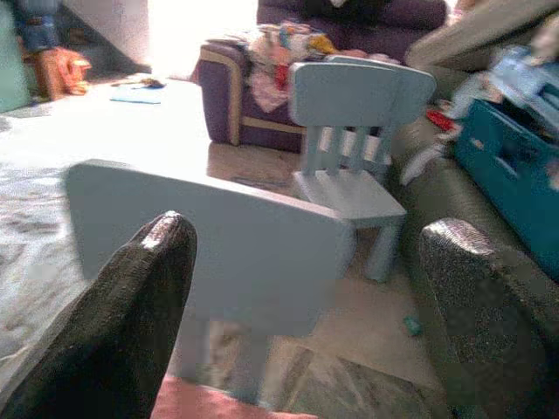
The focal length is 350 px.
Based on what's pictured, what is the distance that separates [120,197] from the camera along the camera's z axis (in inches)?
17.30

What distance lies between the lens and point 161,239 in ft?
0.260

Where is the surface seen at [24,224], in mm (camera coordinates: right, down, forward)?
(-922, 73, 1278)

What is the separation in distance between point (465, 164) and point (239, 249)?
81.5 centimetres

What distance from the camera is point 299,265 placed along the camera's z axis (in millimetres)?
436

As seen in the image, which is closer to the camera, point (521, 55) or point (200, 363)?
point (200, 363)

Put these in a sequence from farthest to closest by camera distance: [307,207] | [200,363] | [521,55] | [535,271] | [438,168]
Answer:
[438,168]
[521,55]
[200,363]
[307,207]
[535,271]

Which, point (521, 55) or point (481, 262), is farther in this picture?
point (521, 55)

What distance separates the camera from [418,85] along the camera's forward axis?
116.2 centimetres

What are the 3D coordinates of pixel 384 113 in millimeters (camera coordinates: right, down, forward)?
(350, -305, 1198)

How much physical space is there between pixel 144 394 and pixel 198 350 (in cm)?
48.7

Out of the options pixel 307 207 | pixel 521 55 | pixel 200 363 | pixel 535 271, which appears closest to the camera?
pixel 535 271

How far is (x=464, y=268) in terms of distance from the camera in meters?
0.081

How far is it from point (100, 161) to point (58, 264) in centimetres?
89.4

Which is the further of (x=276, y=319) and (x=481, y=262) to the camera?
(x=276, y=319)

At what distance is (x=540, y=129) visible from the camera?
78.2 centimetres

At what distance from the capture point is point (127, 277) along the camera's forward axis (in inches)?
2.60

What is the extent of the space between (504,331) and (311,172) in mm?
1164

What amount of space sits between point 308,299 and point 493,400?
1.267 feet

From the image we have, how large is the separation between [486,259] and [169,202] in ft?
1.311

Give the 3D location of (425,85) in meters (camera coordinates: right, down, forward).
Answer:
(0.474, -0.390, 1.162)

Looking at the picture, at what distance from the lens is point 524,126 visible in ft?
2.689

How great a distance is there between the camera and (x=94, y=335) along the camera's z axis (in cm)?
5.6
